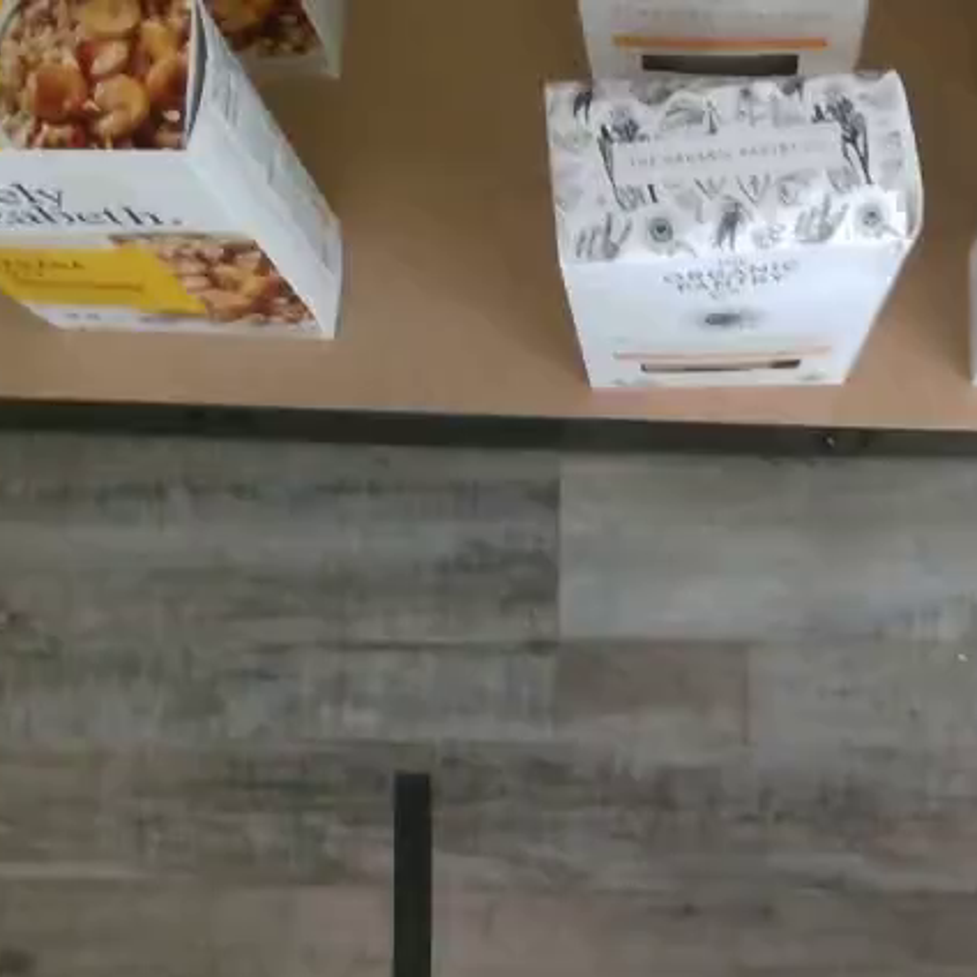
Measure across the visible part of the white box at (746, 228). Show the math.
Physical span ≈ 12.3 cm
Opposite edges: (555, 231), (920, 226)
Span in the image = sqrt((920 - 555)^2 + (231 - 226)^2) = 365 px
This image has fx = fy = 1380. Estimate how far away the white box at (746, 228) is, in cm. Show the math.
Depth = focal length * physical span / span in the image = 1380 * 12.3 / 365 = 46.5 cm
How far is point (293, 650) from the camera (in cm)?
71.0
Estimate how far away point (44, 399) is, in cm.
65.7
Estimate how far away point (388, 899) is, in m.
0.695
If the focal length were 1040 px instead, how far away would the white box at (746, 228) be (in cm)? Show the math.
Depth = focal length * physical span / span in the image = 1040 * 12.3 / 365 = 35.0 cm
